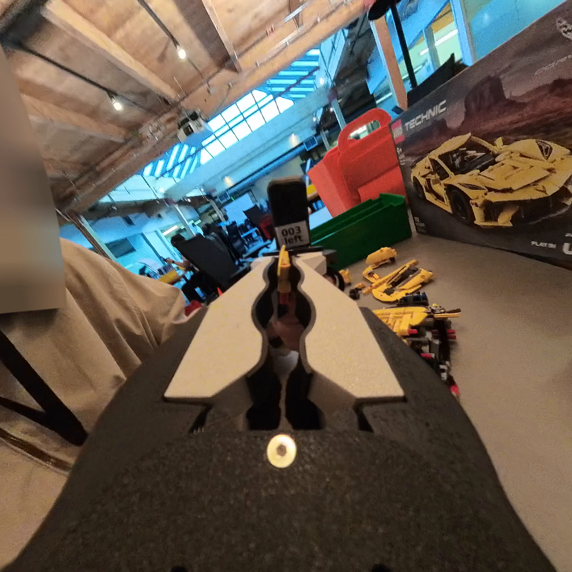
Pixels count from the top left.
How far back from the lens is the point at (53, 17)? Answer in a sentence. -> The point at (53, 17) has a depth from the camera of 209.2 cm.
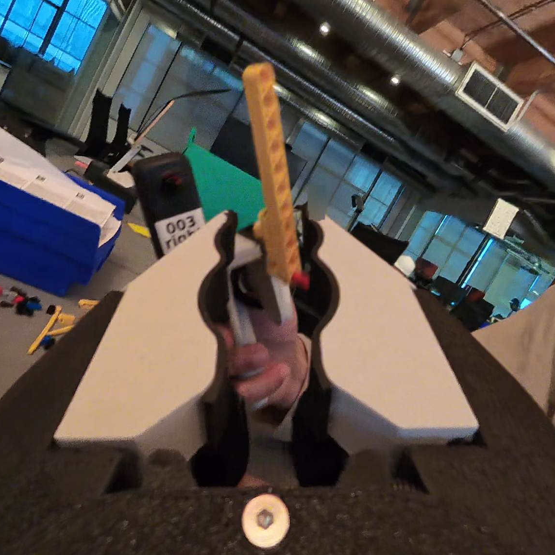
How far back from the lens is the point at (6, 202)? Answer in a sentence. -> The point at (6, 202) has a depth from the camera of 40.9 cm.
